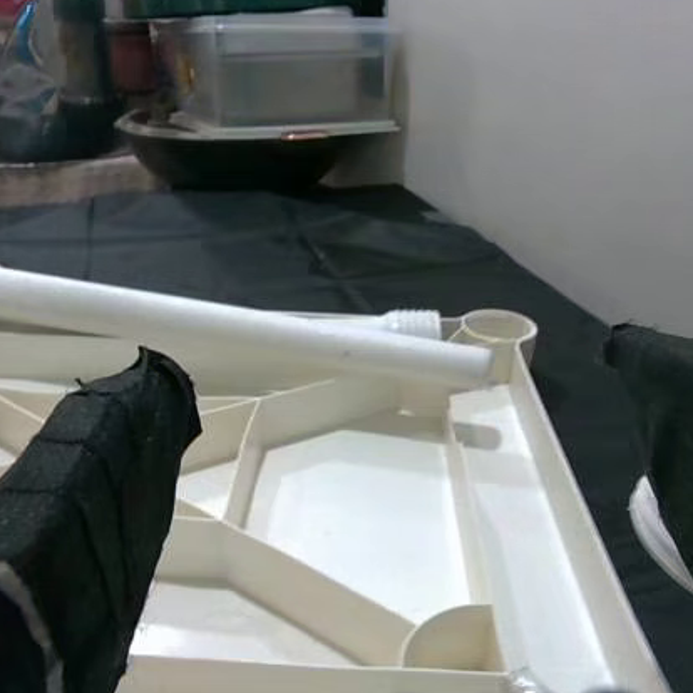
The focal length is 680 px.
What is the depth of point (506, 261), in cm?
72.0
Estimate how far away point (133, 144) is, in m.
0.93
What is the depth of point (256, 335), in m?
0.43
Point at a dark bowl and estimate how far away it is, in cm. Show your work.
Pixel: (191, 161)
Edges: (131, 146), (327, 171)
Span in the image = √((327 − 131)² + (171 − 146)²) = 198 px
Actual span ≈ 26.7 cm
Distance = focal length × actual span / span in the image = 680 × 26.7 / 198 = 91.7 cm
